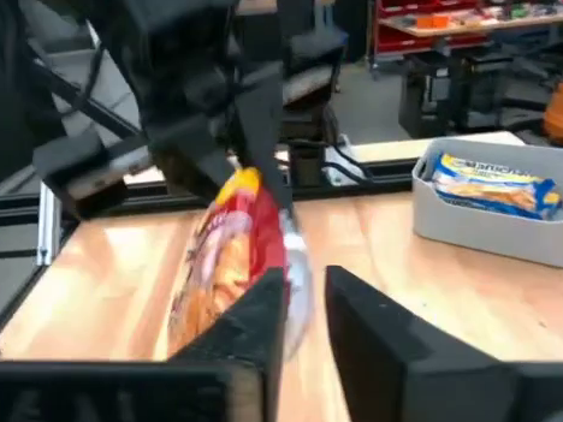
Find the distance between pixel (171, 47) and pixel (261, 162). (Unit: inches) About 2.8 in.
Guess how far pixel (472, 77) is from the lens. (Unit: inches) About 104.4 in.
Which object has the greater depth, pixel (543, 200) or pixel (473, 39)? Pixel (473, 39).
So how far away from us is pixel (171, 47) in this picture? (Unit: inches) About 7.5 in.
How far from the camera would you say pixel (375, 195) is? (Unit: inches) About 22.8 in.
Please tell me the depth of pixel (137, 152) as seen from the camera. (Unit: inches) About 8.3 in.
